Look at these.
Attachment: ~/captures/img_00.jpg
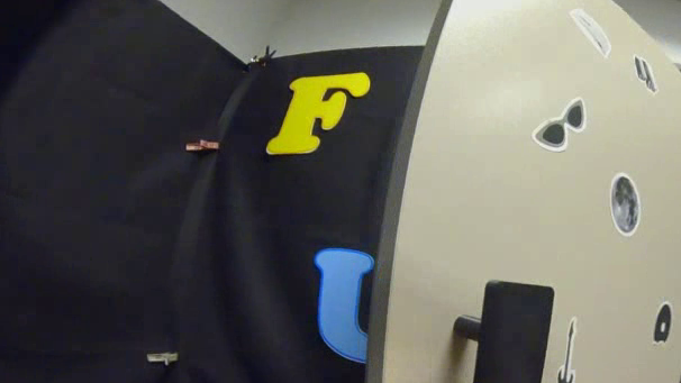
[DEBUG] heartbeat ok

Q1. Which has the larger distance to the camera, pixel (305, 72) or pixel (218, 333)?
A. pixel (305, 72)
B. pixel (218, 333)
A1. A

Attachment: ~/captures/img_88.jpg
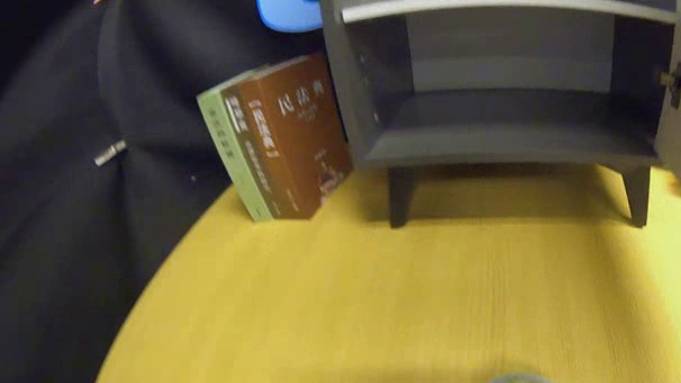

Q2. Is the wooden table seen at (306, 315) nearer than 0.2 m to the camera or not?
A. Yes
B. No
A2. B

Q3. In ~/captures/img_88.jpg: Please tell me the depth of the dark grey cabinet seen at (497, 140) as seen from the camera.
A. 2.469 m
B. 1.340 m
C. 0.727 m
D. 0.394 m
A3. D

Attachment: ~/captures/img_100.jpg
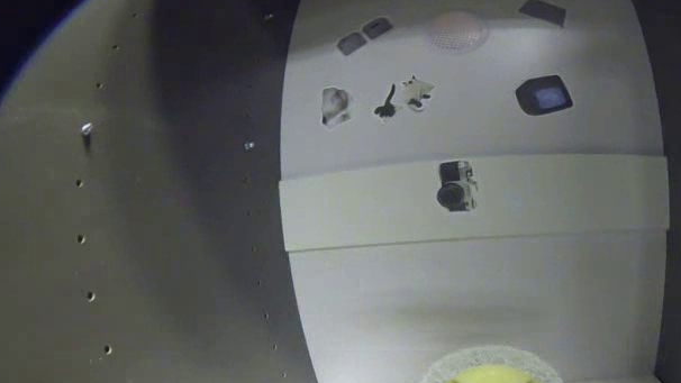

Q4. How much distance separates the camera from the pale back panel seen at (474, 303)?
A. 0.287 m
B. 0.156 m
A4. A

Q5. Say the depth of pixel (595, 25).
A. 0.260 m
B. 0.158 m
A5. A

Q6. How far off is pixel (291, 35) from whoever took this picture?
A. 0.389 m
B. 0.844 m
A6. A

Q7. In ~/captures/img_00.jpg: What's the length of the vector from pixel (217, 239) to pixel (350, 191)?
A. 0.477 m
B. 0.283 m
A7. A

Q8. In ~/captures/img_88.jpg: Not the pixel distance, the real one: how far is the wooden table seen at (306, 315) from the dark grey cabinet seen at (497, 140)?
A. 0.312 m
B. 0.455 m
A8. A

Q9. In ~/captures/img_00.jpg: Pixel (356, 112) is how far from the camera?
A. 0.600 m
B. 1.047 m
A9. B

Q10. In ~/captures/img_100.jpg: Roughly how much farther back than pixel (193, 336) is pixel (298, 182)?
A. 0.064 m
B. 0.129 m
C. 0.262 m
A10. B

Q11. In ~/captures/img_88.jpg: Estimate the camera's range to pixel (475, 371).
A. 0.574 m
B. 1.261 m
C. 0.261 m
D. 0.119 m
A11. C

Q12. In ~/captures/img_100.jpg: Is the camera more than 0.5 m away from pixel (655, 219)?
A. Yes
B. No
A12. B

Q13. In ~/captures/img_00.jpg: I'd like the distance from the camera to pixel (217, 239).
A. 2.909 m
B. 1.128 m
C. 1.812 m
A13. B

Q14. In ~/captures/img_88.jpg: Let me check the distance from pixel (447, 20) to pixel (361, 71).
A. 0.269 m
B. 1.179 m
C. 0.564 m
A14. A

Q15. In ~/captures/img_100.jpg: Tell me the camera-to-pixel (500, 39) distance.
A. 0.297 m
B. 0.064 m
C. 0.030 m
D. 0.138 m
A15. A

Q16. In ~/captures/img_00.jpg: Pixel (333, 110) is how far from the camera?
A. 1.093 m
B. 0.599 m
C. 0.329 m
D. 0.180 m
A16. A

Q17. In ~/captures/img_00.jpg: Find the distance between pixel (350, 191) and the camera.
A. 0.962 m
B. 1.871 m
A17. A

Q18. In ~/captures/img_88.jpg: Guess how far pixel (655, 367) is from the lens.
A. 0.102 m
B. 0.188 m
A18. B

